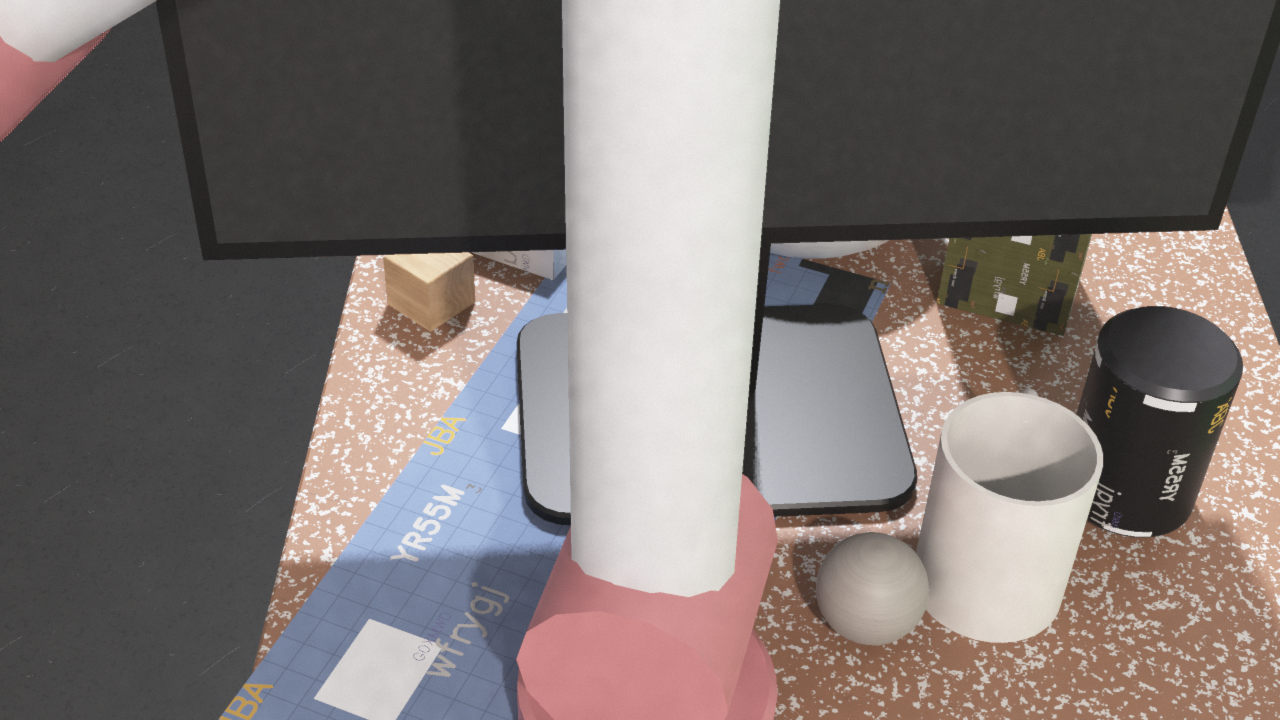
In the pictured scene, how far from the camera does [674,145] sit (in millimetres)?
552

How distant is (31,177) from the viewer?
8.586 feet

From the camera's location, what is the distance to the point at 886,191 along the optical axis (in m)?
0.879

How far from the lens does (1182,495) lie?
35.37 inches

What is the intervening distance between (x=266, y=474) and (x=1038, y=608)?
1.476 m

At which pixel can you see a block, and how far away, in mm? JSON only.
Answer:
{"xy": [430, 286], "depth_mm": 1007}

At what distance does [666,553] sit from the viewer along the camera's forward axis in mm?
686

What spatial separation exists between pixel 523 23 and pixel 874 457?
12.68 inches

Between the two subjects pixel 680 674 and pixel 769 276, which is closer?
pixel 680 674

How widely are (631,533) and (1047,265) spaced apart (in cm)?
43.7

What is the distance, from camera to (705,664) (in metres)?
0.697

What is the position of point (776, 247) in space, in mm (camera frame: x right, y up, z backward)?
(85, 70, -1047)

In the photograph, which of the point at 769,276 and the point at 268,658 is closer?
the point at 268,658

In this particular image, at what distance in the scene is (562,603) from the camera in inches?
27.79

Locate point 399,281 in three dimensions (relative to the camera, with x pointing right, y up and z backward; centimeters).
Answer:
(-14.6, 4.8, -102.3)

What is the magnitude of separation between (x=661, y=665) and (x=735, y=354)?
0.153m

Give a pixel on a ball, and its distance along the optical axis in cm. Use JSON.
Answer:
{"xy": [872, 588], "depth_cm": 82.3}

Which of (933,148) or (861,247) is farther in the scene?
(861,247)

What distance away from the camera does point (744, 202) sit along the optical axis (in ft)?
1.908
